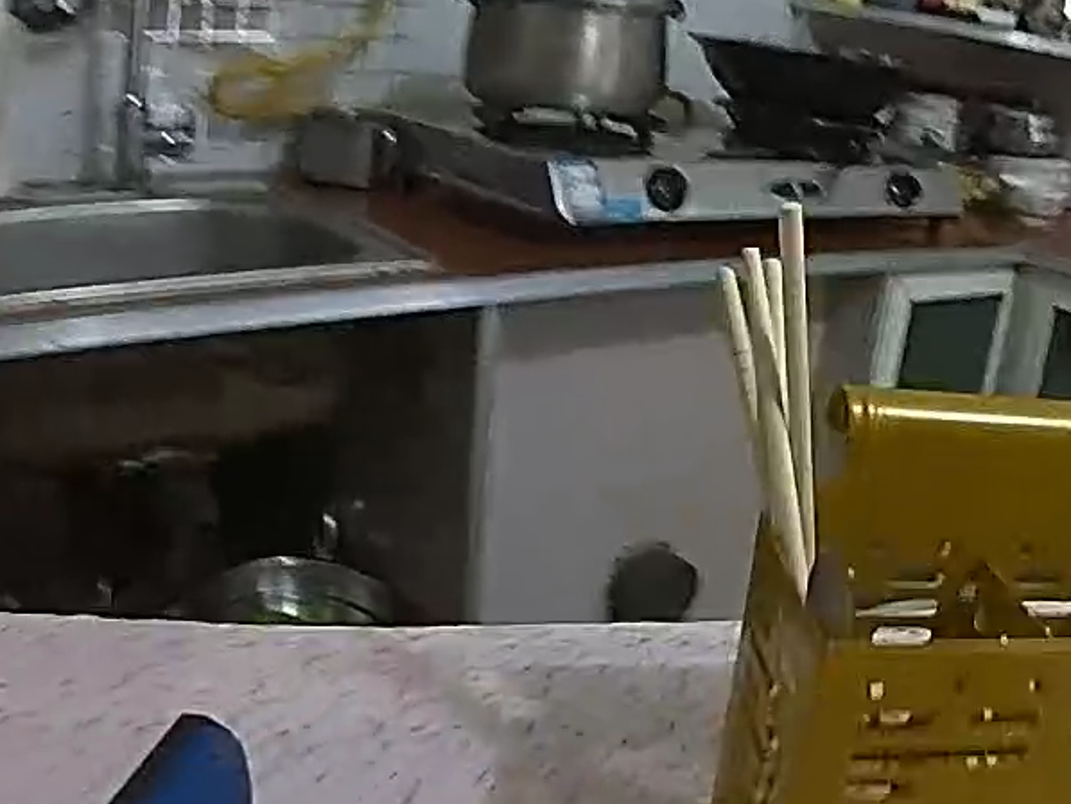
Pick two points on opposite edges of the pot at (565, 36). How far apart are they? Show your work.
Physical size ≈ 23.2 cm
Edges: (466, 37), (667, 56)
Size in pixels = √((667 - 466)² + (56 - 37)²) = 202 px
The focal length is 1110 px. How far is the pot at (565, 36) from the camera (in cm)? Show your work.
Depth = focal length · physical size / size in pixels = 1110 · 23.2 / 202 = 127.5 cm
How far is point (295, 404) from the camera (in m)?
0.974
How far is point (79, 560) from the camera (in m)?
1.179
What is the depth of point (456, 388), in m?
1.056
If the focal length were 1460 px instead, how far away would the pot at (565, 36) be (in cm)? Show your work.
Depth = focal length · physical size / size in pixels = 1460 · 23.2 / 202 = 167.7 cm
